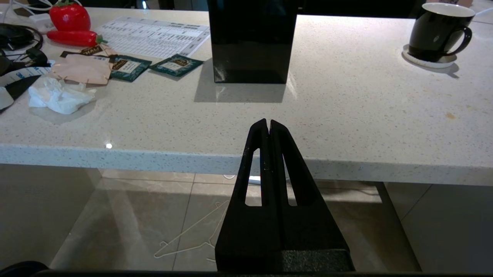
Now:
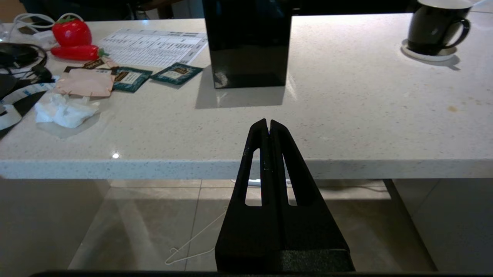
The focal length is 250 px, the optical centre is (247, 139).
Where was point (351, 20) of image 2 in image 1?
[354, 22]
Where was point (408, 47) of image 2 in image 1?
[409, 53]
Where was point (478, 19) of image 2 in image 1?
[478, 28]
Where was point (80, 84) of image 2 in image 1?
[76, 70]
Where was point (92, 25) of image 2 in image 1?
[91, 10]
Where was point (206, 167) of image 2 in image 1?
[202, 161]
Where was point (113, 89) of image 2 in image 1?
[110, 77]
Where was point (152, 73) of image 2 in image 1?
[151, 63]
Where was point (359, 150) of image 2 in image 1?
[357, 152]
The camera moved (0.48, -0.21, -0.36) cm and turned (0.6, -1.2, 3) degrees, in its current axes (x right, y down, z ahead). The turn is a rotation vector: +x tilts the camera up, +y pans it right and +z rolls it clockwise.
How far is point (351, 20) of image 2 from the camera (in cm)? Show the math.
In image 1: (354, 22)
Lens distortion: small
Corrected for the turn = (354, 22) rotated by (-0.6, 1.2, -3) degrees = (353, 19)
Parallax in x = 353 - 351 = 2 px, too small to triangulate
Estimated depth ≈ 67.9 cm
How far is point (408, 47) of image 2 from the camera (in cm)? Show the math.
In image 1: (409, 53)
Lens distortion: small
Corrected for the turn = (409, 53) rotated by (-0.6, 1.2, -3) degrees = (411, 46)
Parallax in x = 411 - 408 = 3 px, too small to triangulate
Estimated depth ≈ 53.0 cm
